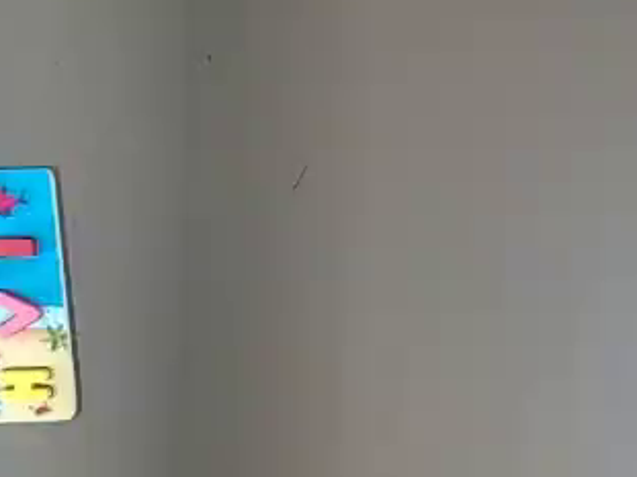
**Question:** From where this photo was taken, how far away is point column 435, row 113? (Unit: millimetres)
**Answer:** 533 mm

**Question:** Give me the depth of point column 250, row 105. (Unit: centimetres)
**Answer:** 54.3 cm

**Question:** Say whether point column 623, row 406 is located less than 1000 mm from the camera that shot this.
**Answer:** Yes

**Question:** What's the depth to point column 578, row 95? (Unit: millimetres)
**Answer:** 523 mm

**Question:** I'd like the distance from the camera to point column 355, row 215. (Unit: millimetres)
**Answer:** 544 mm

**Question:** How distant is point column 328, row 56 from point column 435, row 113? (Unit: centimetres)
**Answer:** 8.0 cm

